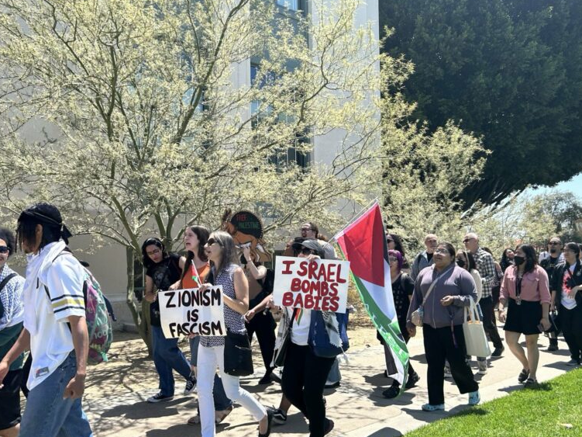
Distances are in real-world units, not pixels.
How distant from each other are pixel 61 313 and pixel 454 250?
462cm

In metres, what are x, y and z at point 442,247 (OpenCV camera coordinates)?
(1.66, 0.31, 6.72)

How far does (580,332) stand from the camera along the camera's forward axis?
29.8 ft

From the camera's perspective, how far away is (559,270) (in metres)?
9.87

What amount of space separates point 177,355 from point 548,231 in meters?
21.3

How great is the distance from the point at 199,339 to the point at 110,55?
189 inches

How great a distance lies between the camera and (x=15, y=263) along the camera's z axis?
11.7 m

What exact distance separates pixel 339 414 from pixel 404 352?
3.33 ft

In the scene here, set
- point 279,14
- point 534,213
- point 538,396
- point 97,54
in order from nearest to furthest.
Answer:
point 538,396 → point 97,54 → point 279,14 → point 534,213

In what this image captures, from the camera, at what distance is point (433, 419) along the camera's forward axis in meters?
6.22

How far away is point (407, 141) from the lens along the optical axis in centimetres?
1299

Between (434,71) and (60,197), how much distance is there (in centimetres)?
1979

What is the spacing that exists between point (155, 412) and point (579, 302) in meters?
6.30

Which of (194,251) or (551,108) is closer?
(194,251)

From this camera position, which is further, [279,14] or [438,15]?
[438,15]

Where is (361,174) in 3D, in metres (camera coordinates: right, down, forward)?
(1.34, -0.84, 11.72)

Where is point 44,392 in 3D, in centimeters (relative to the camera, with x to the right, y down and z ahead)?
(-139, 98, 349)

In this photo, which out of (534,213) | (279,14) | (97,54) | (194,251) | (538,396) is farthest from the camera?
(534,213)

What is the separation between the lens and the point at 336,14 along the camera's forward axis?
35.5 ft

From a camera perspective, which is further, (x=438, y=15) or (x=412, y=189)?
(x=438, y=15)

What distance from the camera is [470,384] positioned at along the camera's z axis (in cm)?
653

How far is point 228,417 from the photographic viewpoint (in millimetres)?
6412

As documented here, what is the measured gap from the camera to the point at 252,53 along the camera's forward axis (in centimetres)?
1065
